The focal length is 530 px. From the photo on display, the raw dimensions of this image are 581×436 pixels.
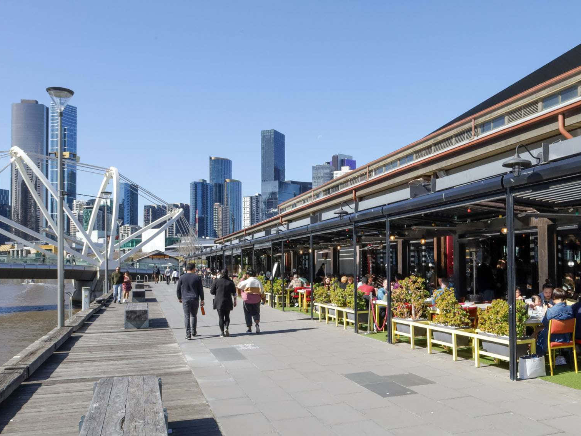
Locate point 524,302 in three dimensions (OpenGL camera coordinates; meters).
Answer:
(4.51, -1.63, -10.28)

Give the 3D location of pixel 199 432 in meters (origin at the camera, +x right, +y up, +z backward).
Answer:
(-0.95, -2.24, -5.48)

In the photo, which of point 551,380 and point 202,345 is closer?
point 551,380

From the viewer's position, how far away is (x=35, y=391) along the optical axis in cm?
736

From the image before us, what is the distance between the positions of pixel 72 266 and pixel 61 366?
182ft

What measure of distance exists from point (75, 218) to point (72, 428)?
2418 inches

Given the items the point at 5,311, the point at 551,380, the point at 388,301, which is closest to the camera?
the point at 551,380

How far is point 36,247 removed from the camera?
2273 inches

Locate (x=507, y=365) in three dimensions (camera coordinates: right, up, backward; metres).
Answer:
(3.49, -2.37, -8.58)

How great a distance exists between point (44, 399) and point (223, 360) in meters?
3.26

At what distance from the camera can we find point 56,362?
9685 millimetres

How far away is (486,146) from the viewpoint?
15.7 m

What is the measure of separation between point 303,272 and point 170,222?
44.1 meters

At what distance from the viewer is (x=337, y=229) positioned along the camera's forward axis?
47.3ft

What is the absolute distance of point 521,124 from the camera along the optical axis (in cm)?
1413

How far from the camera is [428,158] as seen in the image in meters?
18.1

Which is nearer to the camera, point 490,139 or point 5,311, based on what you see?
point 490,139

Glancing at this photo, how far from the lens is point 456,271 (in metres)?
18.5

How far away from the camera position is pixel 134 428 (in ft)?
13.1

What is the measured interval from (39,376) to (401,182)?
15.4 m

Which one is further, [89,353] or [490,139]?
[490,139]

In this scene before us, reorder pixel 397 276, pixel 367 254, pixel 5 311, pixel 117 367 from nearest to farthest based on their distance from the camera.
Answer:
pixel 117 367 < pixel 397 276 < pixel 367 254 < pixel 5 311

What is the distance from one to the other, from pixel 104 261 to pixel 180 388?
5824 centimetres
